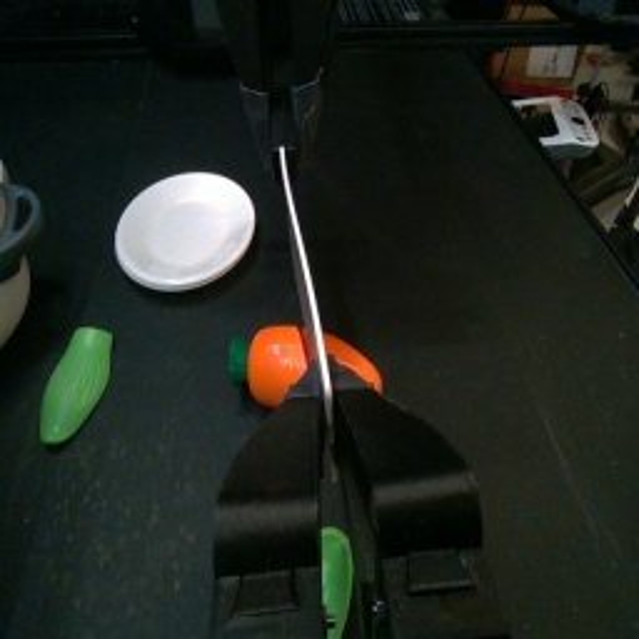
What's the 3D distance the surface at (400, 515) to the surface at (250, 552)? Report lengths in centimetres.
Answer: 2.8 cm.
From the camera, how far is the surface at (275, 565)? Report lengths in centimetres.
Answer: 7.1 cm.
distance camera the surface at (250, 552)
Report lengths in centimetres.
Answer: 7.0 cm.
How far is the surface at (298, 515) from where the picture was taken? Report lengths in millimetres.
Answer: 71 mm.
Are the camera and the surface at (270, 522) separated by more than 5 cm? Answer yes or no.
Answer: Yes.
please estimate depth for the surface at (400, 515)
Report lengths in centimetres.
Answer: 7.2 cm.
